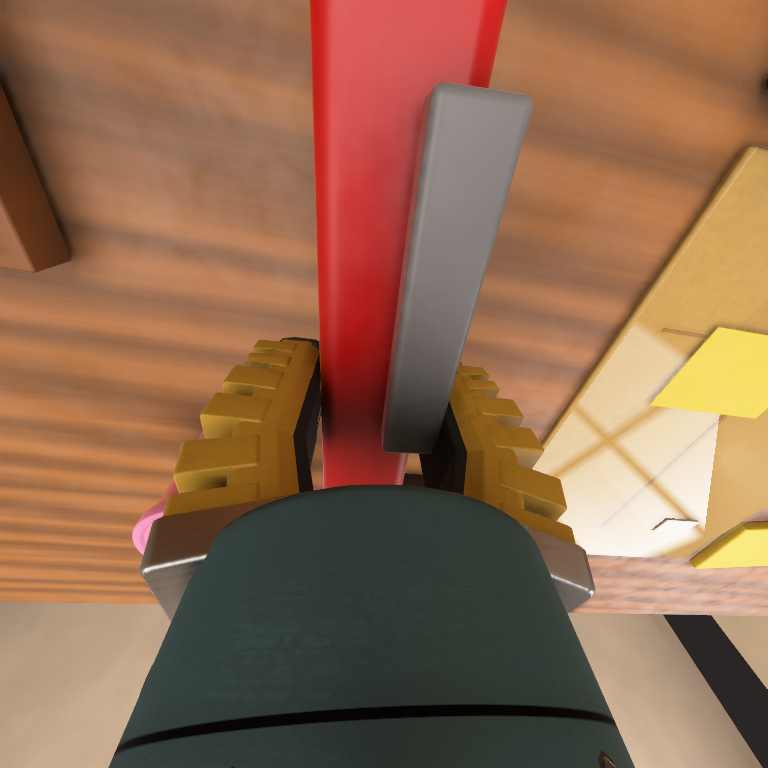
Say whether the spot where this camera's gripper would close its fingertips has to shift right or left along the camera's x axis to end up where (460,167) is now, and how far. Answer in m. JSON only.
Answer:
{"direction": "right", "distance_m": 0.019}

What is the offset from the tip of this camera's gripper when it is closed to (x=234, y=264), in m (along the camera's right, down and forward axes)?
(-0.095, -0.085, 0.084)

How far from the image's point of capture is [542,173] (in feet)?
0.588

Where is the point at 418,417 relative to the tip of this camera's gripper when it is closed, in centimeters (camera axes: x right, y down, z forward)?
(1.5, 0.5, -2.7)

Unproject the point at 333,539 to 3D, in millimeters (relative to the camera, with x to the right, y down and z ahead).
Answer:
(-6, 20, 39)

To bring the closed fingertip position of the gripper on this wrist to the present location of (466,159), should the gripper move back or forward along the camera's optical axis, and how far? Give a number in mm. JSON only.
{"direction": "back", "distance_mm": 63}

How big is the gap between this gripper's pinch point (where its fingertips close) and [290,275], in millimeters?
134

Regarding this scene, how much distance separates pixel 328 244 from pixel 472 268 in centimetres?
3.5

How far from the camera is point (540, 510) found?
0.237 feet

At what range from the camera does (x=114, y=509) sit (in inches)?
14.06

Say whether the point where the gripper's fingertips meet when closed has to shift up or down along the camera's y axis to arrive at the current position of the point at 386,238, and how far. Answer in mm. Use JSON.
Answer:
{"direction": "up", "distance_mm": 40}

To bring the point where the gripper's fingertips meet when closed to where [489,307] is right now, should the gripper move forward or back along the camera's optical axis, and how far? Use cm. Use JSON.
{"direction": "forward", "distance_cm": 10.9}

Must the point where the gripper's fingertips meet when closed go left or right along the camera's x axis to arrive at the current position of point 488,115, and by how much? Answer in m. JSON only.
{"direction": "right", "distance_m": 0.023}

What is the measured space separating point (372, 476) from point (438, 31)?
0.125 meters

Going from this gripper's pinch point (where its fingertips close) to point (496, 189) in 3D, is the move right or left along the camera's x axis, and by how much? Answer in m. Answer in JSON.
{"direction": "right", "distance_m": 0.026}

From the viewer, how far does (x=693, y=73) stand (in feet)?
0.514

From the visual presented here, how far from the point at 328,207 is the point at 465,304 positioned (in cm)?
3.9

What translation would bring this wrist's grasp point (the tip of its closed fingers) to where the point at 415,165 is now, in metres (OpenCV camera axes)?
(0.011, -0.050, -0.055)

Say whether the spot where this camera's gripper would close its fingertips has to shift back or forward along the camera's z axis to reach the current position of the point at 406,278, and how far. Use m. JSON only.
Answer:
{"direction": "back", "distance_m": 0.050}

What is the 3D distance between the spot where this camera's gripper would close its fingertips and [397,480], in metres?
0.039
